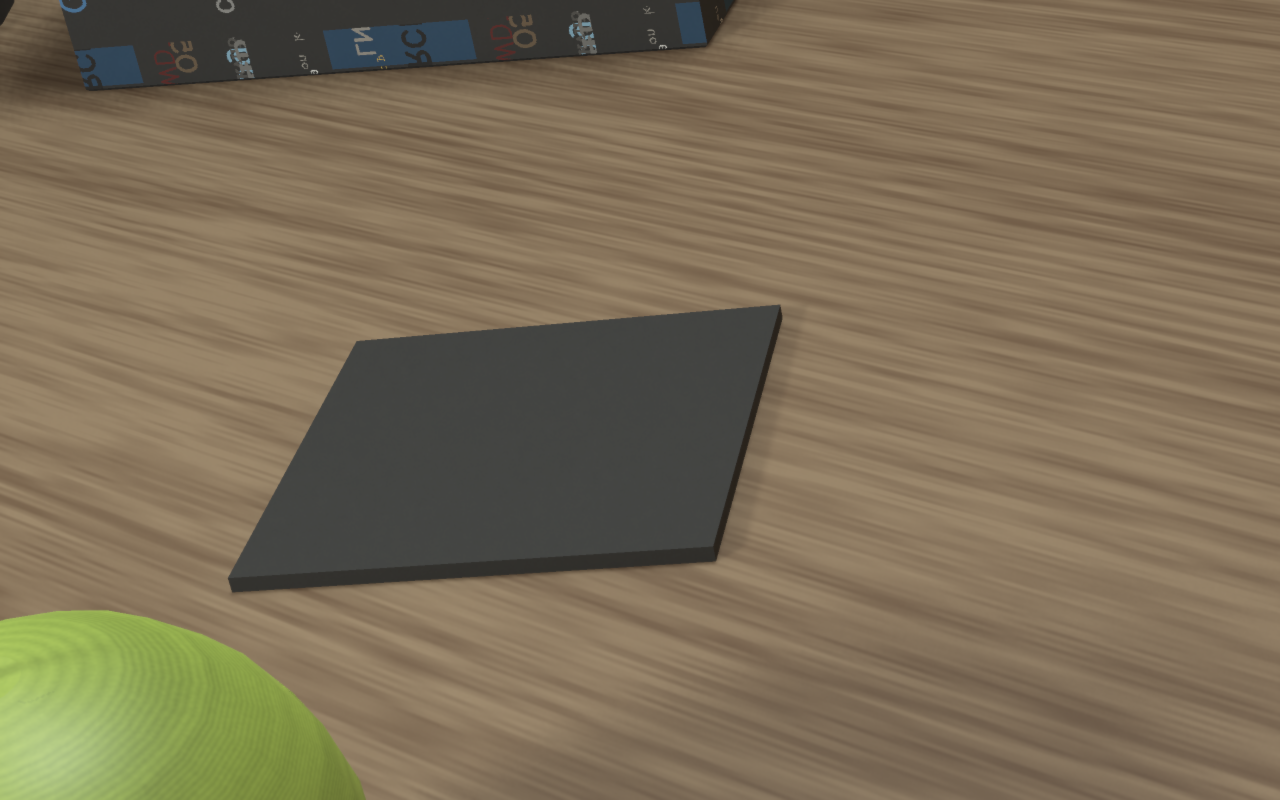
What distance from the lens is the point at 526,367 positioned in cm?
52.5

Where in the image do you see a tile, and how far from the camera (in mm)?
[520,453], 496 mm

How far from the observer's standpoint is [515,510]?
1.570 ft

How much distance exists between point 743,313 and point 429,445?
67 millimetres

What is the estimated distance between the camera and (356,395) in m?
0.528

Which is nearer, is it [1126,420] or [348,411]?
[1126,420]

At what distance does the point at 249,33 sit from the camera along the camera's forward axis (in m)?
0.693

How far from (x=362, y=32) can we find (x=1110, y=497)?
293 millimetres

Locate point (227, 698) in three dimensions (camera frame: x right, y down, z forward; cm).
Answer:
(-4.8, 3.5, 32.6)

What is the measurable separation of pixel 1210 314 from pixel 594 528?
0.395ft

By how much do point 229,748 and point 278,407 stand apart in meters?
0.222

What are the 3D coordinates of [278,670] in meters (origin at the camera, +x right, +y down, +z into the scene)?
(-0.059, 0.044, 0.453)

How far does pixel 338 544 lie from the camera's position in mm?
480

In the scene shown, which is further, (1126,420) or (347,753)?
(1126,420)

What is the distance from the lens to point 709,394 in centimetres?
50.2

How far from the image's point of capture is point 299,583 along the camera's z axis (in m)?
0.474

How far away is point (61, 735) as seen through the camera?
0.313 m
